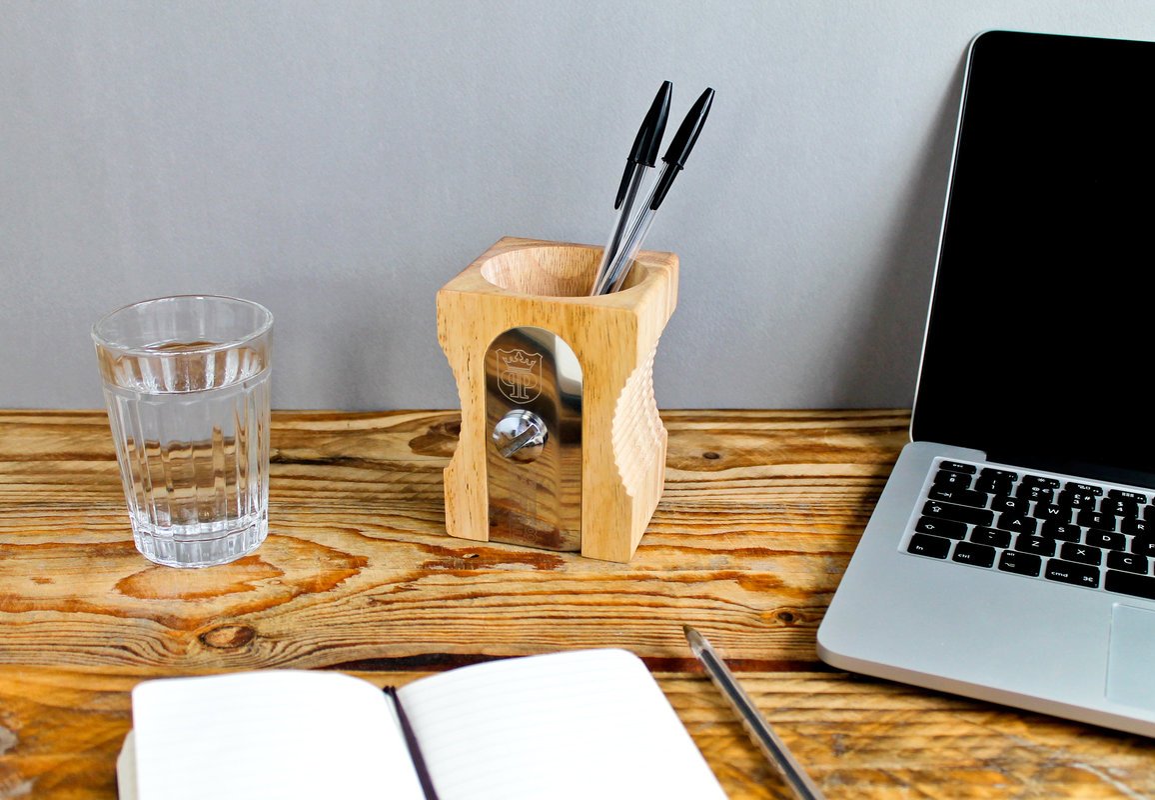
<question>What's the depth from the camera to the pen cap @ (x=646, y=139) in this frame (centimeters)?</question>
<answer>Roughly 58.7 cm</answer>
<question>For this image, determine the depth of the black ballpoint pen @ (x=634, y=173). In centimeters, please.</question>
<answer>Roughly 59.7 cm</answer>
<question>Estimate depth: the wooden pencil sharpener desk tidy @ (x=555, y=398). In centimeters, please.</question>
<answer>Roughly 57.4 cm</answer>
